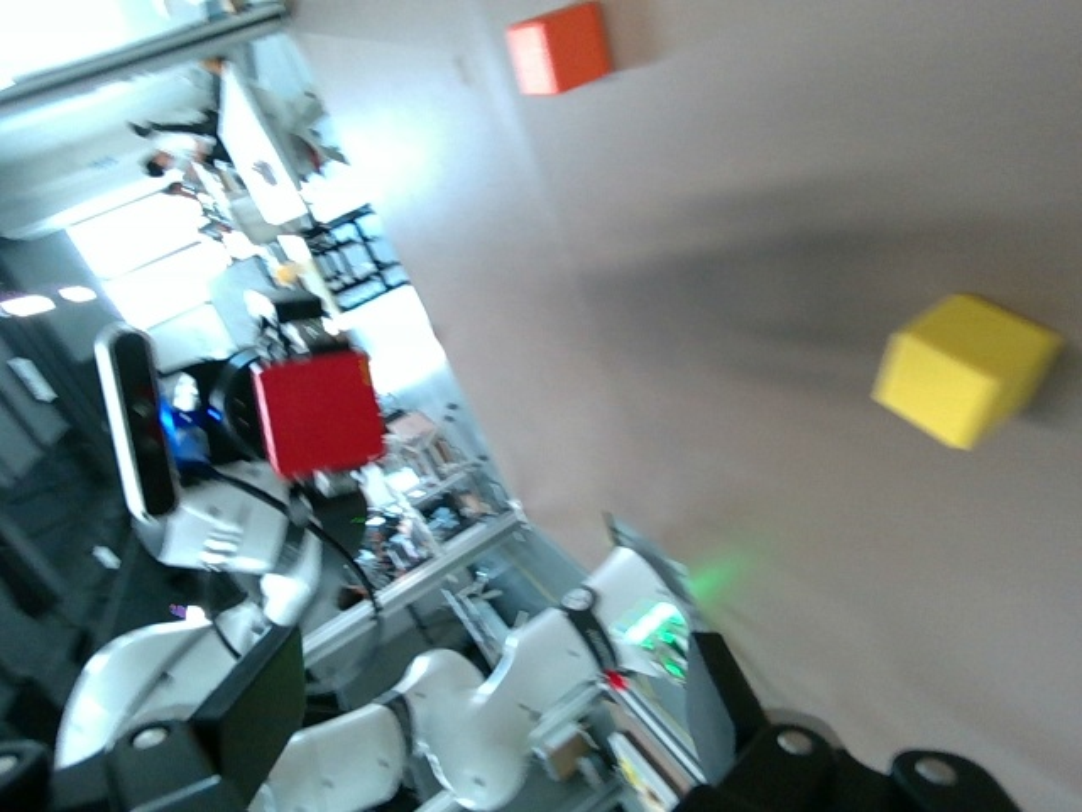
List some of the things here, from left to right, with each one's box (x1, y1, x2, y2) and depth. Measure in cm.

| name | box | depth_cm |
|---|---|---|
| orange cube | [507, 2, 612, 95] | 45.9 |
| yellow cube | [872, 294, 1063, 450] | 29.5 |

